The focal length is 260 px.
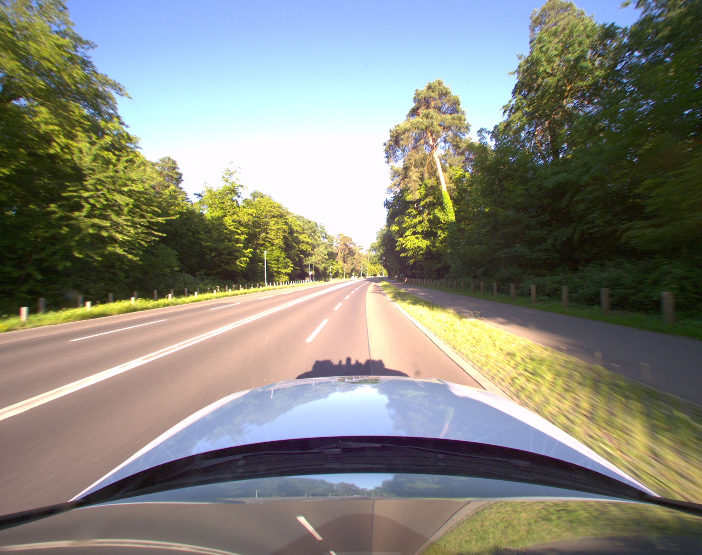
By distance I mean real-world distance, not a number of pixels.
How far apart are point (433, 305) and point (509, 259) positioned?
708 cm

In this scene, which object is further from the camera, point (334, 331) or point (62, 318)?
point (62, 318)

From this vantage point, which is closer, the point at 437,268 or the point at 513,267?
the point at 513,267

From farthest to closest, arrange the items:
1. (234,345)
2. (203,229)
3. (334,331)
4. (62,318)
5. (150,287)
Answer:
(203,229)
(150,287)
(62,318)
(334,331)
(234,345)

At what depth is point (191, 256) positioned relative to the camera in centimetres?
3036

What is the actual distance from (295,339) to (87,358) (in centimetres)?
389

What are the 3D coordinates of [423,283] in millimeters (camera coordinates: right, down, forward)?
(9666, 1020, 37539)

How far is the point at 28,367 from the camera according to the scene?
14.5ft

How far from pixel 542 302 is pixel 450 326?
5992 millimetres

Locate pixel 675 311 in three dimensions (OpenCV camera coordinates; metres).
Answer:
(7.87, 0.87, 6.46)

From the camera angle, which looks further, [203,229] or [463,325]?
[203,229]

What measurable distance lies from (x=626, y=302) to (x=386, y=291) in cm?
1750

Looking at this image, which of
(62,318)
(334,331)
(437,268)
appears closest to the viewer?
(334,331)

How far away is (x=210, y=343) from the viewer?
6038 mm

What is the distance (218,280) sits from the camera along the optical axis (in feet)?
107

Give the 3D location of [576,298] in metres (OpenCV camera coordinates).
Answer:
(8.25, 0.82, 9.84)

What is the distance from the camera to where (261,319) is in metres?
9.30

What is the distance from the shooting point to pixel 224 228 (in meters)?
32.5

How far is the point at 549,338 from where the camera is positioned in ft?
19.2

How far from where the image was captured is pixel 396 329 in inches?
286

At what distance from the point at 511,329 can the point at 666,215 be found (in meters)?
4.88

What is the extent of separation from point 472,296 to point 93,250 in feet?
70.1

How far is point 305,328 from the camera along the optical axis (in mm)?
7656
